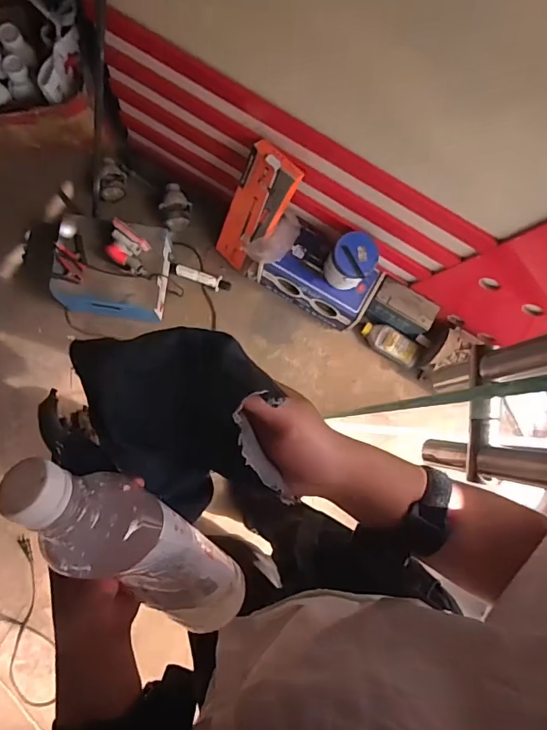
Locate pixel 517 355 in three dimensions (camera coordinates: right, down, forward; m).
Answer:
(0.273, -0.008, 0.544)

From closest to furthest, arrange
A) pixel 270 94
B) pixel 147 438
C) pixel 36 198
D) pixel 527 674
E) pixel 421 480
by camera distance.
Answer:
pixel 527 674, pixel 147 438, pixel 421 480, pixel 36 198, pixel 270 94

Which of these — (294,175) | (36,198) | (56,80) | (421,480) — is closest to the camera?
(421,480)

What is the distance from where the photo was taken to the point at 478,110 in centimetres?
152.6

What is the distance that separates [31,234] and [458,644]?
1626 mm

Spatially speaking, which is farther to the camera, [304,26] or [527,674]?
[304,26]

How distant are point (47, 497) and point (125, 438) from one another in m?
0.086

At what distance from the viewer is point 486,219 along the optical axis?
1.649 metres

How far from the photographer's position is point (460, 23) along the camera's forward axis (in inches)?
57.46

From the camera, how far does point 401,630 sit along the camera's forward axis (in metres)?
0.293

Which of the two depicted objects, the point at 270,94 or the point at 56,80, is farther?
the point at 270,94

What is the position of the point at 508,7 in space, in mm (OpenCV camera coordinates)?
(622, -943, 1353)

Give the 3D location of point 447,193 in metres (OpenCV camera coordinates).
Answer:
(0.606, -0.593, 1.722)

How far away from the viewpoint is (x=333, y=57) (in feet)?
5.684

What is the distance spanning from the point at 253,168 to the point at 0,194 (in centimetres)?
79.9

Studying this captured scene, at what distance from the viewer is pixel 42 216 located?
150.4cm

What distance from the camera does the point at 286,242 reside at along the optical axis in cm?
139.0

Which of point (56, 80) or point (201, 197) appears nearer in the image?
point (56, 80)

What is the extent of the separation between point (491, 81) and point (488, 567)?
156.2 cm

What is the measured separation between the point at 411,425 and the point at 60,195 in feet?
4.333

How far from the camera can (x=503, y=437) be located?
64.43 inches

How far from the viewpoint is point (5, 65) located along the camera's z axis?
132.5cm

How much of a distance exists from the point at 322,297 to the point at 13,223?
0.982 m
